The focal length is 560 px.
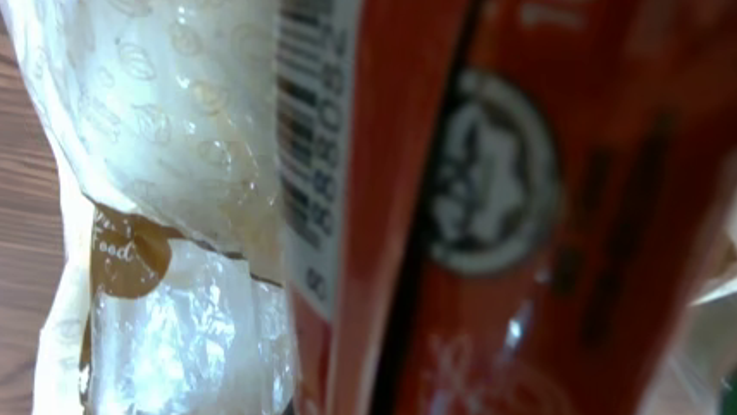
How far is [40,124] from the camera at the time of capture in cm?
25.5

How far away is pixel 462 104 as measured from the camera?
0.139 ft

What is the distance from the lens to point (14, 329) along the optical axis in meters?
0.298

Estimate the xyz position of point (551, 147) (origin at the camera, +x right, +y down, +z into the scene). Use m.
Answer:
(0.013, -0.004, 0.040)

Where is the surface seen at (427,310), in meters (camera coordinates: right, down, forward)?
(0.005, 0.008, 0.044)

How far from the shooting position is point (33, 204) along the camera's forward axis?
0.270 metres

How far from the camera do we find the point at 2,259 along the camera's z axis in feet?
0.928

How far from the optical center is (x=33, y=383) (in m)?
0.309

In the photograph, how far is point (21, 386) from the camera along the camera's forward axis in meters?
0.311

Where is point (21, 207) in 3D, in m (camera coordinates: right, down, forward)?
(-0.161, 0.000, 0.271)

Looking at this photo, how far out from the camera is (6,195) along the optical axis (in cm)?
27.0

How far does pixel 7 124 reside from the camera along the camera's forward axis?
25.7 cm
